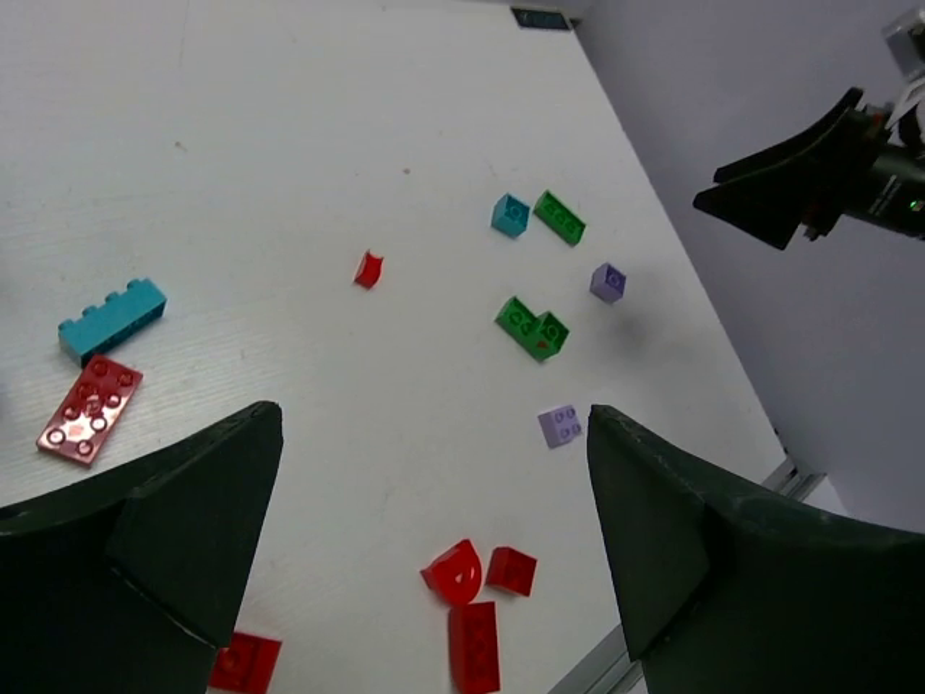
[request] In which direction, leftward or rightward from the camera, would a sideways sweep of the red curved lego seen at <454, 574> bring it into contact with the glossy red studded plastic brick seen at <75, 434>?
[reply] leftward
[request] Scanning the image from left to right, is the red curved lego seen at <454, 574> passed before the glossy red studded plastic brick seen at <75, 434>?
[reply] no
